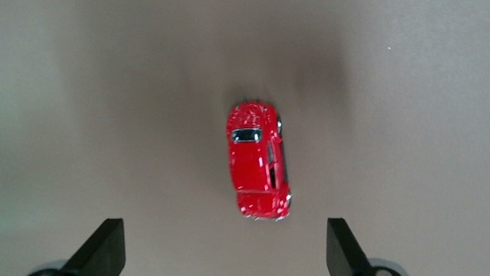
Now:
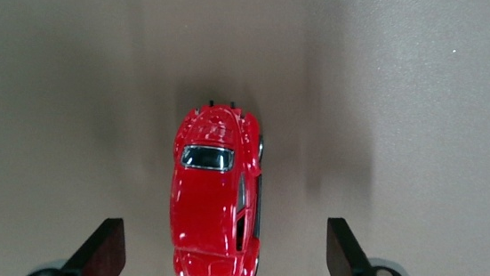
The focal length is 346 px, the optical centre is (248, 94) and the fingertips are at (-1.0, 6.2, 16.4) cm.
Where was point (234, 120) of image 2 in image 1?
[260, 110]
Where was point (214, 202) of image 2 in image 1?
[254, 162]
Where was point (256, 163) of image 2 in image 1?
[277, 134]
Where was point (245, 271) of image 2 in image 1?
[280, 203]
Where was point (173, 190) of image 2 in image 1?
[229, 158]
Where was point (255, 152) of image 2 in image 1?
[275, 128]
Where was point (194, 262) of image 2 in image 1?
[249, 199]
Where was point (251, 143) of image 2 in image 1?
[272, 123]
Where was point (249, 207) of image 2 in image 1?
[276, 161]
